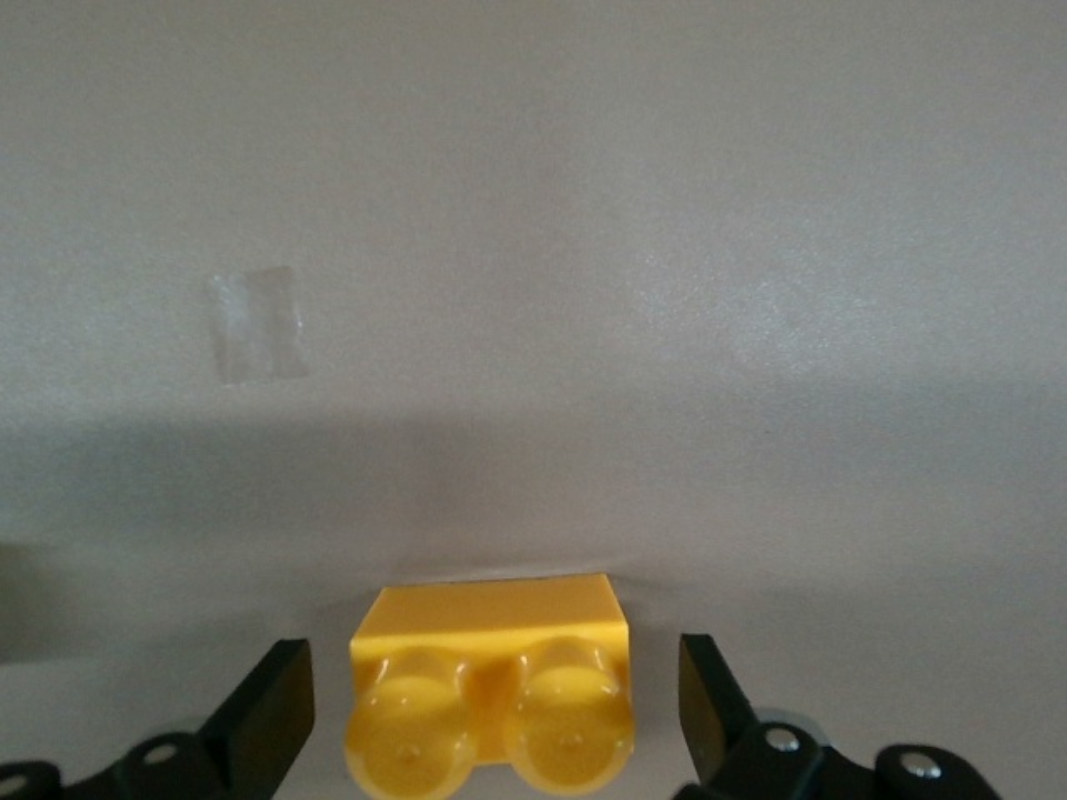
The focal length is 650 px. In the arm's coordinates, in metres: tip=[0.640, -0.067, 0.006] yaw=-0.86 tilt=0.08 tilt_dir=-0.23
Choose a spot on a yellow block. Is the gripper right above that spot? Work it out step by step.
Yellow block: at (494, 687)
Spot straight below the gripper: (498, 651)
Gap right in the image ≈ 0.000 m
Gap up in the image ≈ 0.001 m
Image right, in the arm's axes = (cos(yaw), sin(yaw)) = (cos(-0.86), sin(-0.86)) = (0.652, -0.758)
Image up, in the arm's axes = (-sin(yaw), cos(yaw)) = (0.758, 0.652)
Move = gap right · image right + gap up · image up = 0.000 · (0.652, -0.758) + 0.001 · (0.758, 0.652) = (0.001, 0.001) m
Target = tip + move = (0.640, -0.067) + (0.001, 0.001) = (0.641, -0.066) m
Length of the move = √(0.001² + 0.001²) = 0.001 m
Lined up (within 0.02 m)? 0.001 < 0.02, so yes
